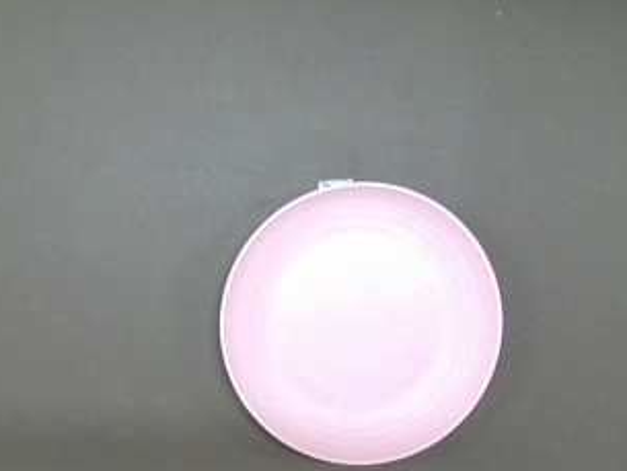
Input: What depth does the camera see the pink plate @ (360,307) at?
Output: ~0.573 m
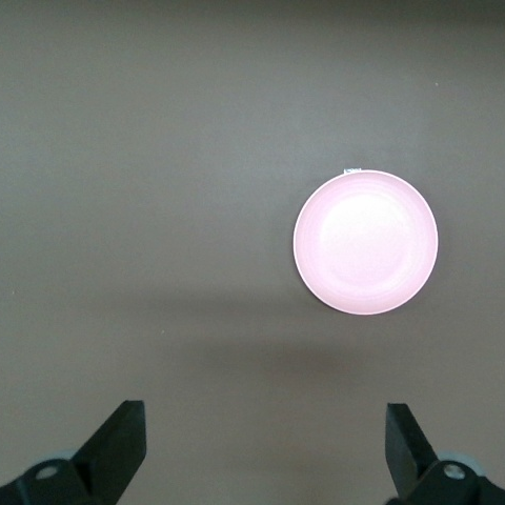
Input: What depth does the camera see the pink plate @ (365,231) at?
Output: ~0.573 m
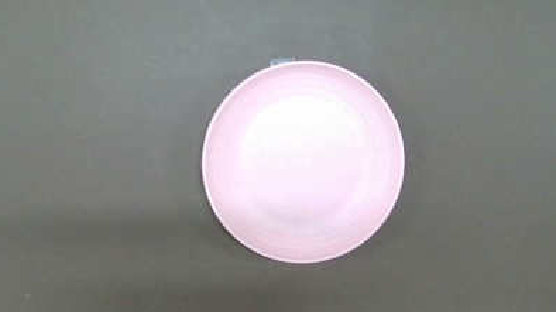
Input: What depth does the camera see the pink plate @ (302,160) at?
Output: ~0.551 m
